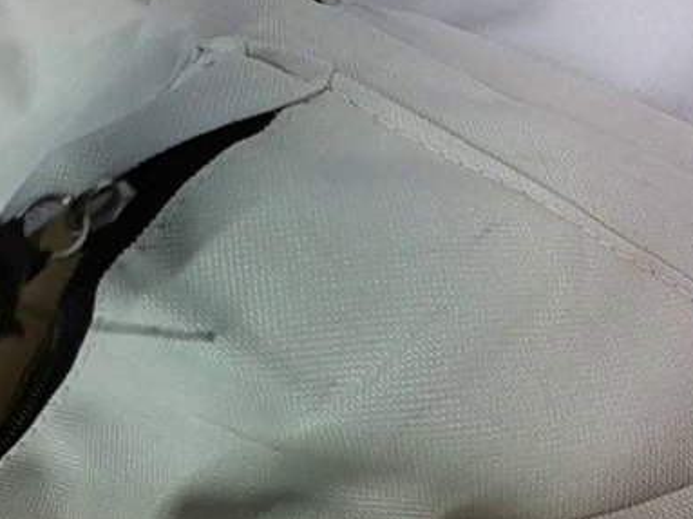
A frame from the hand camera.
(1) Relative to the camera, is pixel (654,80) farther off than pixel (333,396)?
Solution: yes
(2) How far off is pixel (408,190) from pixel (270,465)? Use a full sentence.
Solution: The straight-line distance between pixel (270,465) and pixel (408,190) is 2.0 inches.
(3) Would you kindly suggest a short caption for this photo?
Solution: Close-up of a pale, partly unzipped fabric item
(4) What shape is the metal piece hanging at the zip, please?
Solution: A round ring.
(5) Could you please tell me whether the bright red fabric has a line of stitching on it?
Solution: Yes, but the fabric is off-white.
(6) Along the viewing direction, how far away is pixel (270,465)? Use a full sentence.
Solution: The depth of pixel (270,465) is 3.9 inches.
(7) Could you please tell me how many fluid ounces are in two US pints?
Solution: Two US pints equal 32 US fluid ounces.
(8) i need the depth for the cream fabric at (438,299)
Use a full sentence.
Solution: From where the picture was taken, the cream fabric at (438,299) is about 4.0 inches away.
